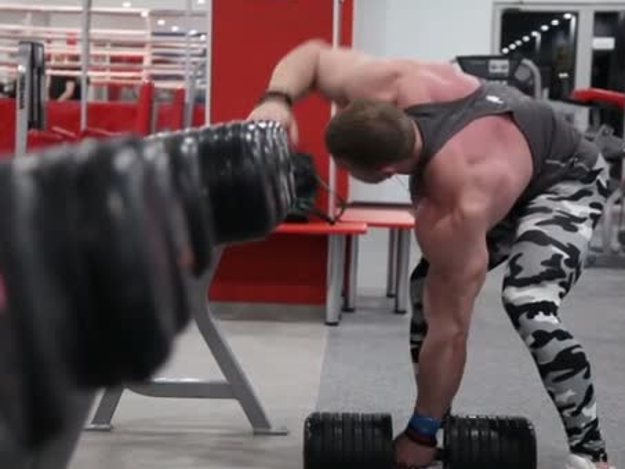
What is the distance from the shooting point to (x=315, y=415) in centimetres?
266

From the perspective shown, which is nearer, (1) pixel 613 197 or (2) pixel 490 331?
(2) pixel 490 331

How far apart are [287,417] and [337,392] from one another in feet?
1.22

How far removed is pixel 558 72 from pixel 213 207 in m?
10.9

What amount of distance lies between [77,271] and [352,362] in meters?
3.50

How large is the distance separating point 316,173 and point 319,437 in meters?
2.49

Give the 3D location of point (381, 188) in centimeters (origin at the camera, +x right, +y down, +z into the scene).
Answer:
(79, -53, 1100)

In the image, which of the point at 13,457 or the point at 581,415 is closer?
the point at 13,457

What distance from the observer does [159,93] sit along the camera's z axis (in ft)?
32.3

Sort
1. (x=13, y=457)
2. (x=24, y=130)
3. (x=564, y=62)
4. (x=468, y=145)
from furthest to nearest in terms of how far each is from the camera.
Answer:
(x=564, y=62) > (x=24, y=130) > (x=468, y=145) > (x=13, y=457)

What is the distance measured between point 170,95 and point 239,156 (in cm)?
903

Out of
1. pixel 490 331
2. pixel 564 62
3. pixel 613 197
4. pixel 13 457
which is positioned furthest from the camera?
pixel 564 62

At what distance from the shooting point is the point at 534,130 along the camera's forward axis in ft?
8.13

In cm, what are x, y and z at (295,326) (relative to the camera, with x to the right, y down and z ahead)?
(-8, 46, 479)

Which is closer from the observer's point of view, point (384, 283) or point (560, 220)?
point (560, 220)

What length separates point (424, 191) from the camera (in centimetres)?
239

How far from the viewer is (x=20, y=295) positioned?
0.60 m

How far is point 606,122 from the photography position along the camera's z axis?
10105 millimetres

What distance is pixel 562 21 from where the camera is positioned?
11644 mm

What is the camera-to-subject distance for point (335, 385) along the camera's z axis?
371cm

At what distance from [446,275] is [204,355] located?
205cm

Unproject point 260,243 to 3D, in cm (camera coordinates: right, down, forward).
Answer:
(-28, 5, 506)

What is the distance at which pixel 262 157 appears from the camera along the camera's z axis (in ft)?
4.36
